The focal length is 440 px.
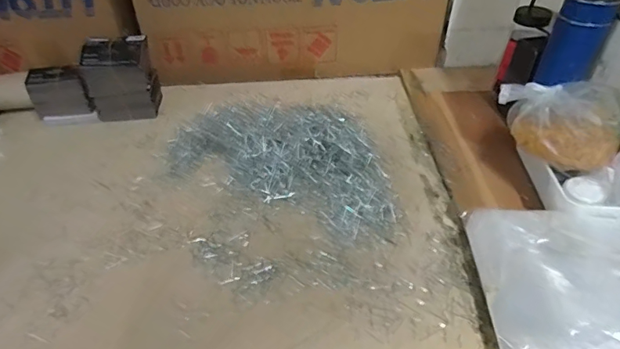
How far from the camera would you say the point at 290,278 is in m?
0.514

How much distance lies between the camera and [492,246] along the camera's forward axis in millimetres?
510

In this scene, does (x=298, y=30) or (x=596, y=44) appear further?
(x=298, y=30)

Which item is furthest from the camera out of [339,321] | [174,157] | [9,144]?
[9,144]

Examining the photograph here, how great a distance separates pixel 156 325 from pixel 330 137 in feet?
1.085

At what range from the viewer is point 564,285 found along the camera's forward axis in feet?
1.486

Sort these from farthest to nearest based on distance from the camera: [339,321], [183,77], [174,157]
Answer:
[183,77] → [174,157] → [339,321]

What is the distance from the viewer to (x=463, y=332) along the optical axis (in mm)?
469

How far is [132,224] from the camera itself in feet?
1.895

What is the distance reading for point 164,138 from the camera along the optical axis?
0.725 m

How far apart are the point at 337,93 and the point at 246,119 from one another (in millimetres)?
251

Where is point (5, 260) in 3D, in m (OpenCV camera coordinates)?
(-0.395, 0.112, 0.534)

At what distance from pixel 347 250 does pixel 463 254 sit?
13.9 cm

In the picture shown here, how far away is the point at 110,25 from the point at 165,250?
494 mm

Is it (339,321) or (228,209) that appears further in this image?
(228,209)

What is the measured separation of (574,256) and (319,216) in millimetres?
288

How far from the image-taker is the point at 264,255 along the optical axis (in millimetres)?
539

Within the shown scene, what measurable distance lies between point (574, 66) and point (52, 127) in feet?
2.772

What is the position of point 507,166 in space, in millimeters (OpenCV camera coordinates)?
(294, -12, 684)

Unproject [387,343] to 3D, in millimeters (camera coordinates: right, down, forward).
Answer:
(78, 174, 454)

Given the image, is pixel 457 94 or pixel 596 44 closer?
pixel 596 44

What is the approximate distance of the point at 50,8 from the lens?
0.776 meters

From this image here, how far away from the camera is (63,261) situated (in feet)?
1.725
